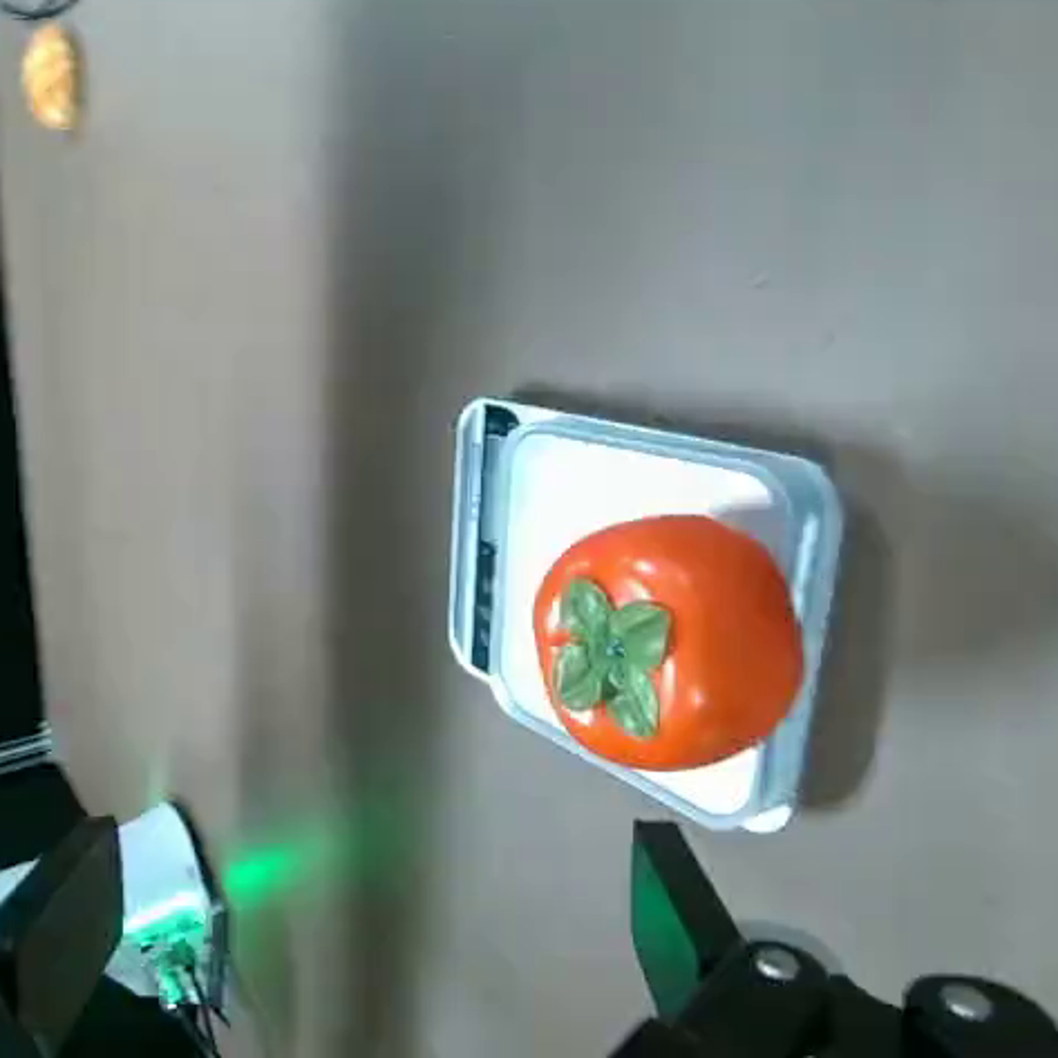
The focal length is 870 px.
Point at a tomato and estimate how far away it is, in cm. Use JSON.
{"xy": [663, 616], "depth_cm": 24.8}
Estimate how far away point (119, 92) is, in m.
0.799
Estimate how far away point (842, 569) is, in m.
0.307
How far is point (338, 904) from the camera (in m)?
0.667
